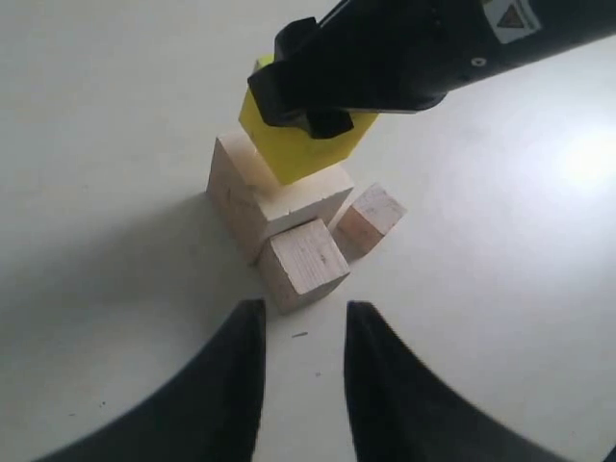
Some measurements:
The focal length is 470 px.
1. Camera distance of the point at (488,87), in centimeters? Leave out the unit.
60.5
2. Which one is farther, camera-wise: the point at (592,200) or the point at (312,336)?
point at (592,200)
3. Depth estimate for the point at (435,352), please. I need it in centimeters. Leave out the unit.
40.6
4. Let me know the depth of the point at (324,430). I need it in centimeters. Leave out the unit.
35.2
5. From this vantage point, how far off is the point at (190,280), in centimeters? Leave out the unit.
37.9
